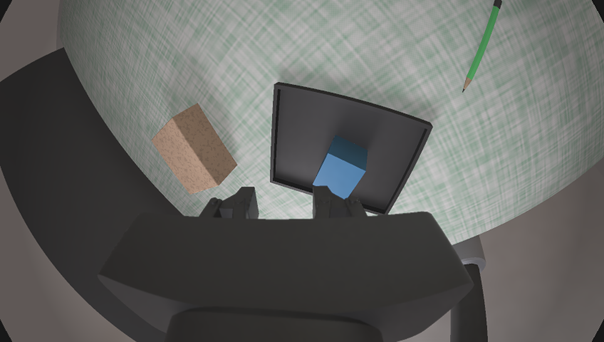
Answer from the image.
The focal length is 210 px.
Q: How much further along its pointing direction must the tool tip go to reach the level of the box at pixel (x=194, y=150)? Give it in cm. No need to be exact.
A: 12 cm.
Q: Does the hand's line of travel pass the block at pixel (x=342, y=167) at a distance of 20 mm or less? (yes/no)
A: No.
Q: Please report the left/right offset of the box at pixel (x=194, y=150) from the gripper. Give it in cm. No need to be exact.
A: Left: 12 cm.
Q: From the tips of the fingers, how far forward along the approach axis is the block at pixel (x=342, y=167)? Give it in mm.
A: 66 mm.
